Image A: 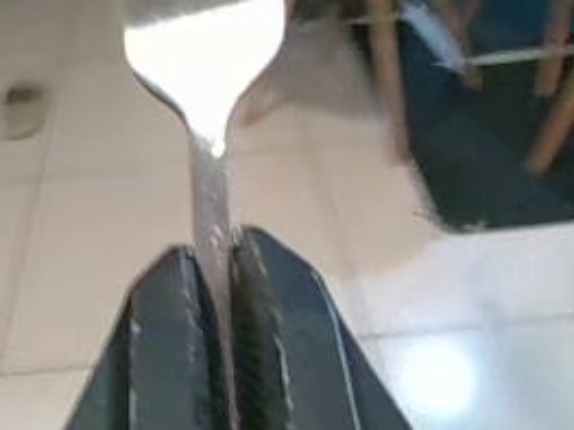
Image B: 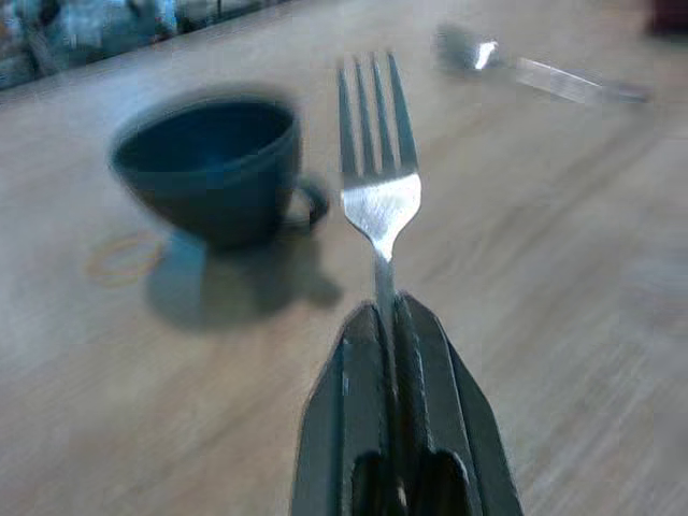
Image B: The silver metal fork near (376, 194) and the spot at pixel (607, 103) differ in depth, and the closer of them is the silver metal fork near (376, 194).
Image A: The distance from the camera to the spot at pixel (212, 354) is 84 mm.
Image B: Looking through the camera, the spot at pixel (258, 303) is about 203 mm away.
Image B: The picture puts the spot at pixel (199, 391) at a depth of 172 mm.
